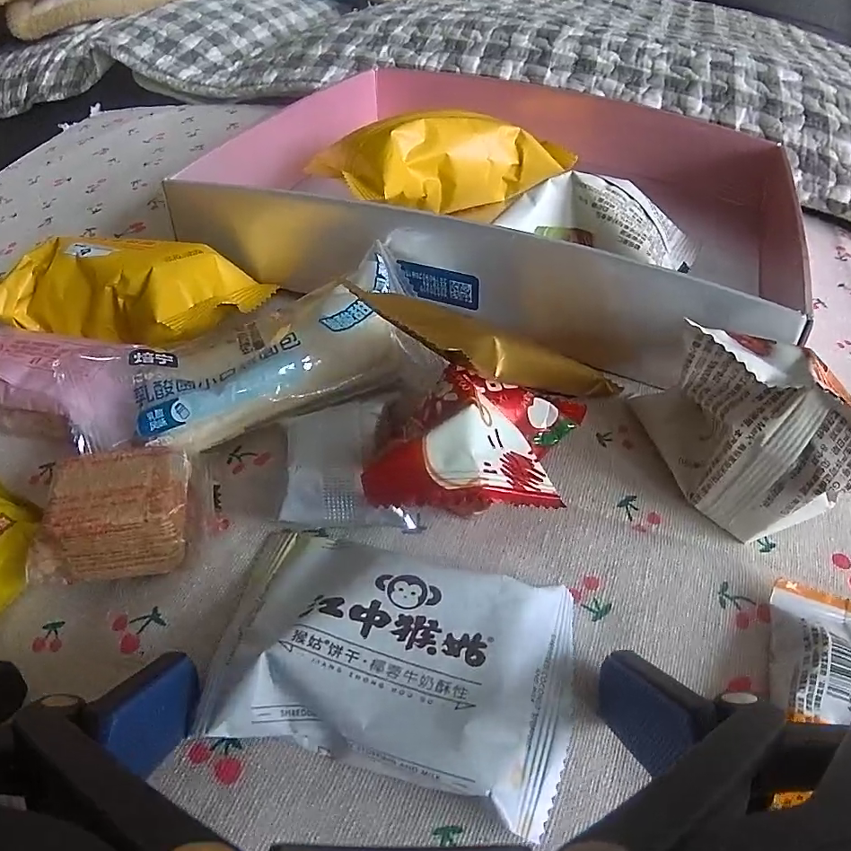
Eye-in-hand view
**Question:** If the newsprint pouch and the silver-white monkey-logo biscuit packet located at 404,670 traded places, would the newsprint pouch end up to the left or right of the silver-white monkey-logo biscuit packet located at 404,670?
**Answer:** left

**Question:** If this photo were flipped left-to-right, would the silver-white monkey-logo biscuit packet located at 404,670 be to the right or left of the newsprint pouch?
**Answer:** right

